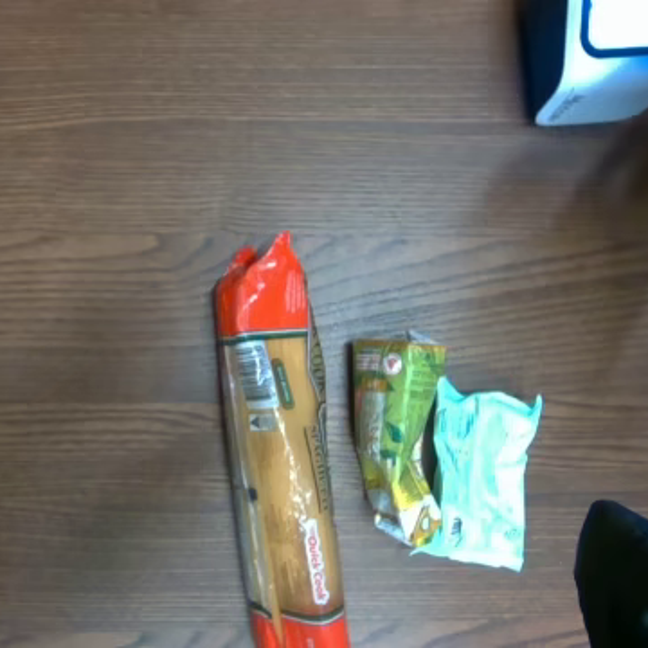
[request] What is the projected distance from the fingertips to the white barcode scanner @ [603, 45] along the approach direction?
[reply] 36.7 centimeters
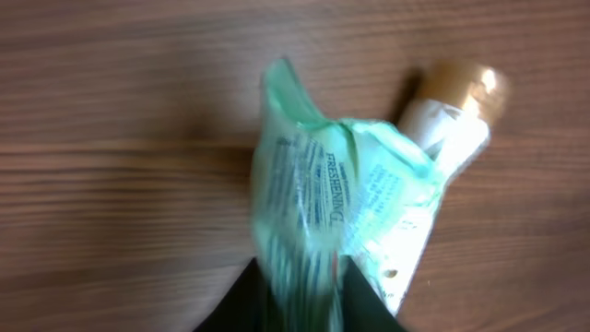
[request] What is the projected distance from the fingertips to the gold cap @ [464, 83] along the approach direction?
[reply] 9.7 centimeters
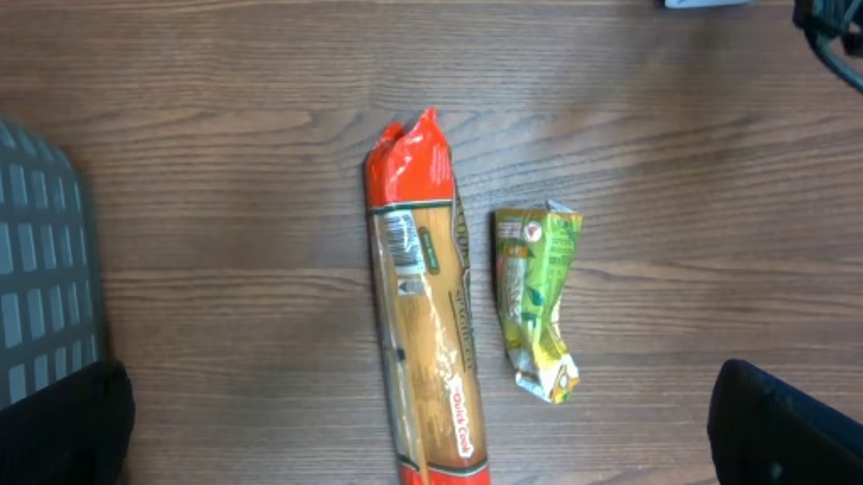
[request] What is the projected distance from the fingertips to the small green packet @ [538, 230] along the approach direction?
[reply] 25.8 centimeters
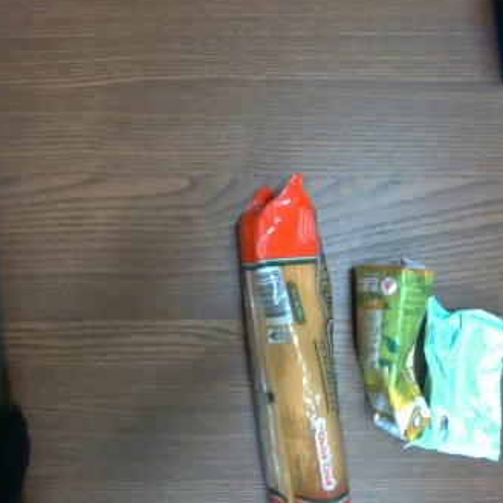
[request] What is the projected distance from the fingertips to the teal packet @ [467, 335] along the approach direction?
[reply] 26.8 centimeters
